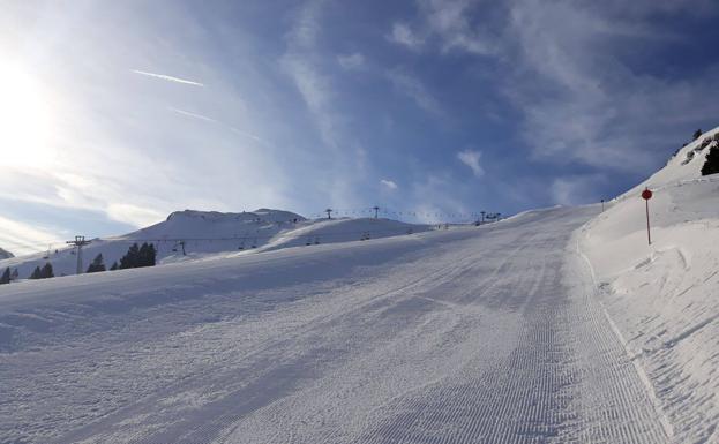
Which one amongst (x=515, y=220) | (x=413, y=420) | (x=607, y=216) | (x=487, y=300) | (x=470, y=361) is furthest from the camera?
(x=515, y=220)

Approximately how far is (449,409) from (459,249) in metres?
21.0

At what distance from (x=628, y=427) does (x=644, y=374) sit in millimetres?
1409

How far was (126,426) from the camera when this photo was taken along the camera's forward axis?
443 centimetres

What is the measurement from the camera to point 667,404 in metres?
4.39

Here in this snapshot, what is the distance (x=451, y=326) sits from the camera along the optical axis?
841 cm

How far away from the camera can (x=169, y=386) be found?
5.43 metres

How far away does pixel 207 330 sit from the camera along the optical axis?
8.15m

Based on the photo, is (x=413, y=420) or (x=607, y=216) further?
(x=607, y=216)

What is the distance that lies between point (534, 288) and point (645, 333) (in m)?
5.72

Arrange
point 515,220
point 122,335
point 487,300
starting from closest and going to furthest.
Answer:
point 122,335
point 487,300
point 515,220

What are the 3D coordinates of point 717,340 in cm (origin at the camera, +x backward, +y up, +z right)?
(-507, -125, 377)

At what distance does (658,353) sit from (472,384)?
237 cm

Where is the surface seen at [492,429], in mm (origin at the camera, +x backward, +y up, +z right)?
(-4223, -1824, 1165)

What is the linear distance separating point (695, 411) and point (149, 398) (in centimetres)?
516

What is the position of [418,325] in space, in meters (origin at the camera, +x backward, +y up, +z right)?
(-8.55, -1.85, 1.05)

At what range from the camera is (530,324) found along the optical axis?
8430 millimetres

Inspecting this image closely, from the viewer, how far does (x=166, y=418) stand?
458cm

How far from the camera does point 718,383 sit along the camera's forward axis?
14.0 feet

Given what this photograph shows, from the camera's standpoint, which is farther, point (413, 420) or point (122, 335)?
point (122, 335)

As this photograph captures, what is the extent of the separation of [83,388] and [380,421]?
3386 mm

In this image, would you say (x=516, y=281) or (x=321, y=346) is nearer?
(x=321, y=346)

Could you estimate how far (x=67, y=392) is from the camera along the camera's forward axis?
5195 millimetres
